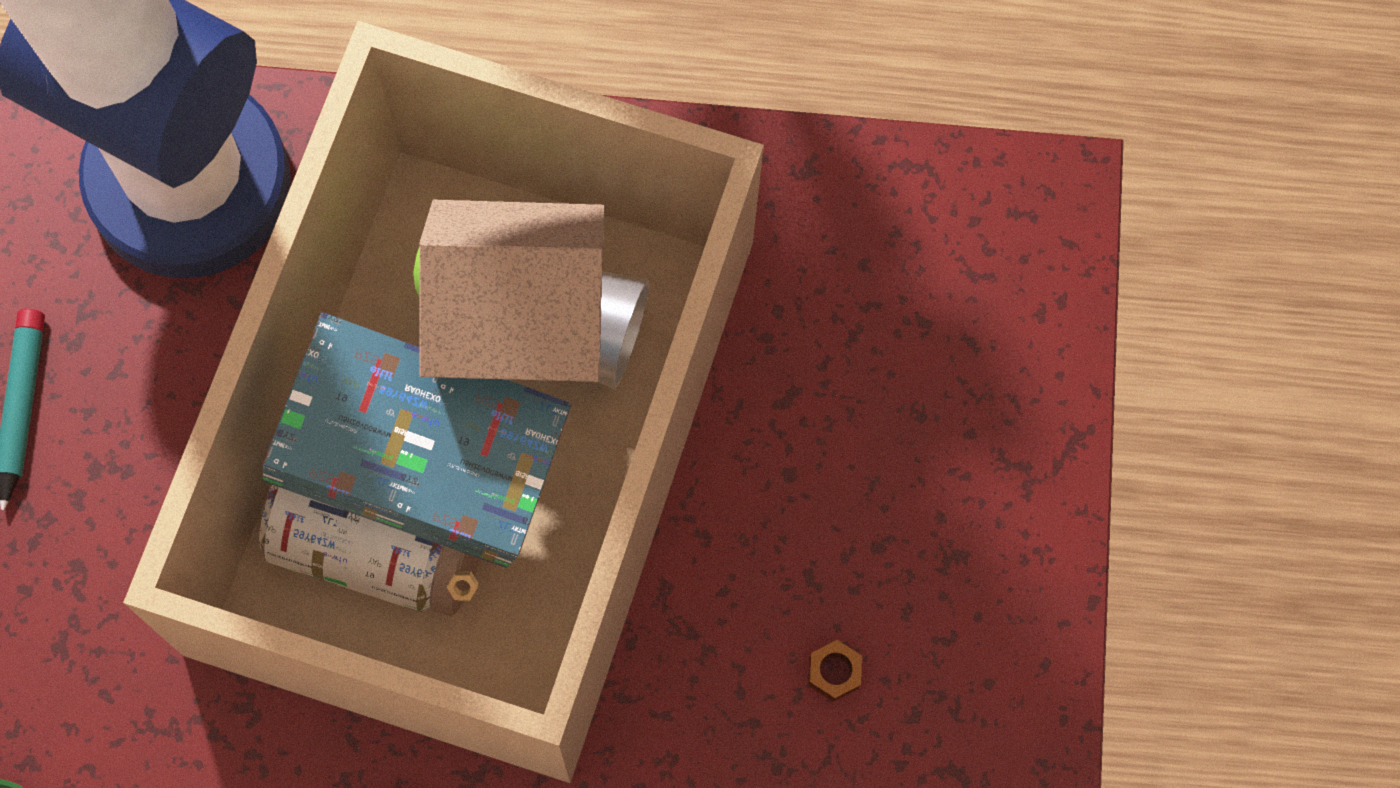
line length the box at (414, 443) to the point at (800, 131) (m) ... 0.39
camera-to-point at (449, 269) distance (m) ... 1.29
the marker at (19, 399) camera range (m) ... 1.49
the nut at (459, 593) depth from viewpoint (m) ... 1.40
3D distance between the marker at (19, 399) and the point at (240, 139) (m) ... 0.22
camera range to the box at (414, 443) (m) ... 1.34
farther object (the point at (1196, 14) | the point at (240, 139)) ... point at (1196, 14)
